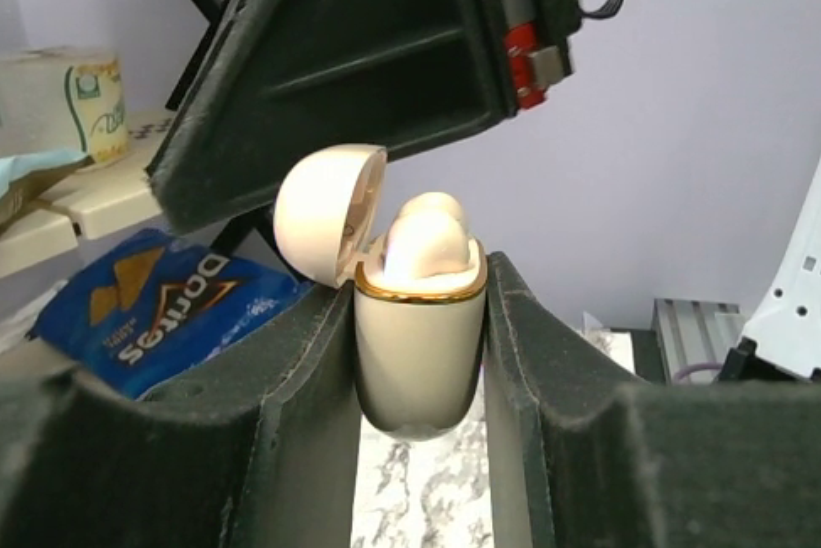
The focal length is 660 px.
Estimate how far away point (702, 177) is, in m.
0.69
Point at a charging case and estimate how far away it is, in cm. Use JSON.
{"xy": [417, 331], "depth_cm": 10.4}
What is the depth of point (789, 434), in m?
0.03
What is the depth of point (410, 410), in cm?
10.7
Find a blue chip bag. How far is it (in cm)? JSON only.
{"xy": [162, 304], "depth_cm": 64.9}
